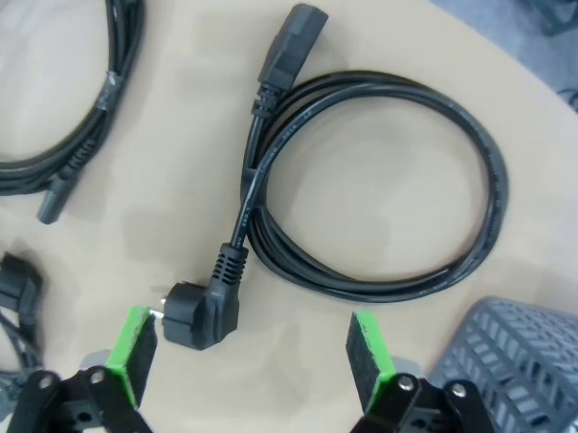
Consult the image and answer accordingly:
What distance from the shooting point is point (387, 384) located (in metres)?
0.095

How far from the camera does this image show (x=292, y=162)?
18.9cm

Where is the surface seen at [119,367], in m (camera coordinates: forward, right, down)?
(0.092, -0.053, 0.047)

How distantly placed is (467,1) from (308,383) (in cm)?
117.3

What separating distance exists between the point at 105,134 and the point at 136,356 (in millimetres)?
128

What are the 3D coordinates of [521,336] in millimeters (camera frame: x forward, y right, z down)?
(173, 145, 75)

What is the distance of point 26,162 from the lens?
173mm

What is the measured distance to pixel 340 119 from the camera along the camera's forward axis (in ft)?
0.608

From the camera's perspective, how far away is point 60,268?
200mm

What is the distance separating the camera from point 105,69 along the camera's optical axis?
17.0 centimetres

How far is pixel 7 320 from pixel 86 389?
17.9 cm

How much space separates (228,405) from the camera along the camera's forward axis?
228mm

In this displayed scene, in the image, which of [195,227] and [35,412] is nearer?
[35,412]

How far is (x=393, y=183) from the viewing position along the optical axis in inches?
7.75

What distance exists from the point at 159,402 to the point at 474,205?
0.268 meters

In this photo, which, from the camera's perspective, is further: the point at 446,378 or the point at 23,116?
the point at 446,378
